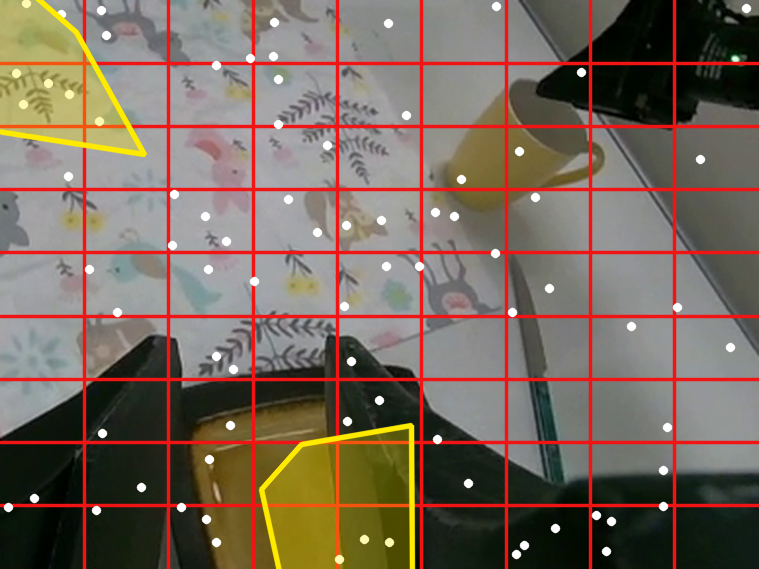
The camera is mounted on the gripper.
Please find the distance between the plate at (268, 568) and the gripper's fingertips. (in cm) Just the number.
30.1
